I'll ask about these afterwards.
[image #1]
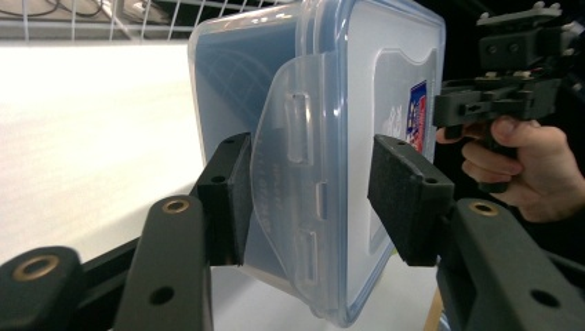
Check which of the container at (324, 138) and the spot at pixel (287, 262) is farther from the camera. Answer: The spot at pixel (287, 262)
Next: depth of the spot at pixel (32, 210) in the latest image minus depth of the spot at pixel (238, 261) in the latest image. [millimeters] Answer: 211 millimeters
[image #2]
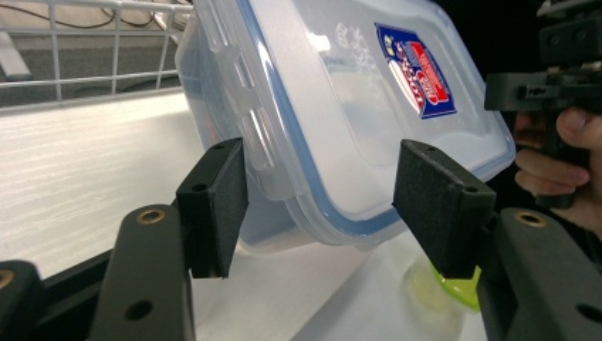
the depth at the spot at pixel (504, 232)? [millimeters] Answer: 68 millimeters
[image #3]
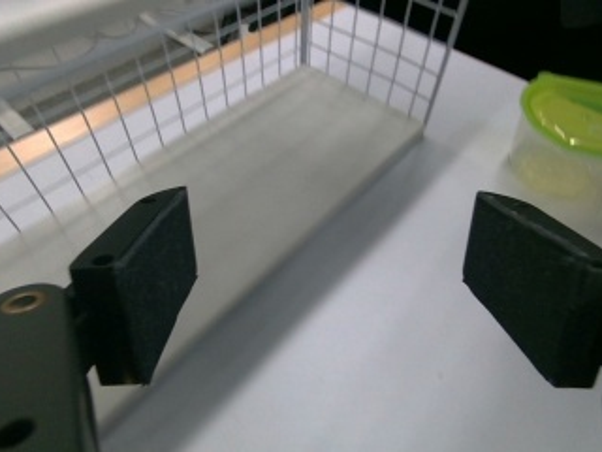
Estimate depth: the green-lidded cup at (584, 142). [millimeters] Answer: 307 millimeters
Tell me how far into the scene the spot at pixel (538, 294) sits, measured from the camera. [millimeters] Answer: 82 millimeters
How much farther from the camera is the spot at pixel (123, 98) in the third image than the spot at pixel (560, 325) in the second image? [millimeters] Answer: 366 millimeters
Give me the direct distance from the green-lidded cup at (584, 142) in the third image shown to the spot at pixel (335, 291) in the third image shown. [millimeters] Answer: 221 millimeters
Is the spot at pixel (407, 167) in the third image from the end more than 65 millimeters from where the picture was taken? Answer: Yes
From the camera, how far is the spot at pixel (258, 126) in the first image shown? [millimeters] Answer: 123 millimeters
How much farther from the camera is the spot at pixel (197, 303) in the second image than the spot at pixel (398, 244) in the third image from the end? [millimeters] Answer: 202 millimeters
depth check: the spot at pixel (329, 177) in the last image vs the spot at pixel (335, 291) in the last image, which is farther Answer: The spot at pixel (329, 177) in the last image
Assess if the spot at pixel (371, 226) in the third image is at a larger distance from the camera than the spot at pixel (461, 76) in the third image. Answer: No
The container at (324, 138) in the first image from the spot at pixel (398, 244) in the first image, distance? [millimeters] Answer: 41 millimeters
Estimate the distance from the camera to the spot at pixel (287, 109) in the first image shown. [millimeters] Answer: 107 millimeters
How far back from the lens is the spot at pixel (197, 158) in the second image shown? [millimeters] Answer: 422 millimeters
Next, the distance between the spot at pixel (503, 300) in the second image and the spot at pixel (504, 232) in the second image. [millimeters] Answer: 16 millimeters
